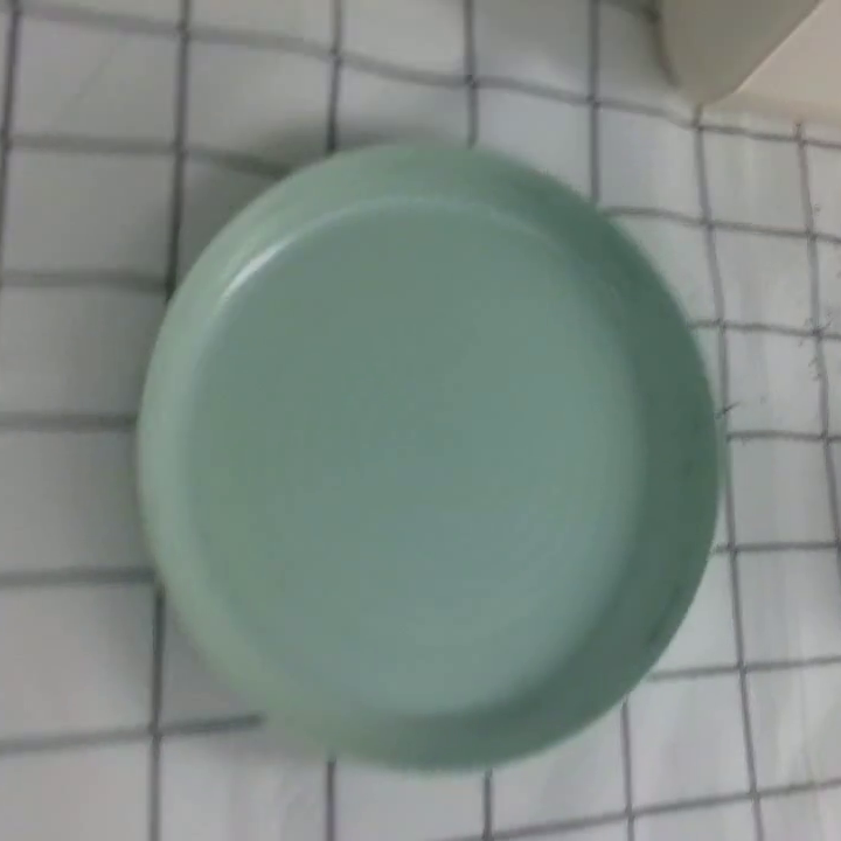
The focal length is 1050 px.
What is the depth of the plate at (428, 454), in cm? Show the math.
True span ≈ 19.1 cm
Edges: (381, 763), (478, 151)
Apparent span = sqrt((478 - 381)^2 + (763 - 151)^2) = 620 px
Depth = focal length * true span / apparent span = 1050 * 19.1 / 620 = 32.3 cm
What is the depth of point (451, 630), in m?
0.321
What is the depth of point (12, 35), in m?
0.307
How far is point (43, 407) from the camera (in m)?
0.291
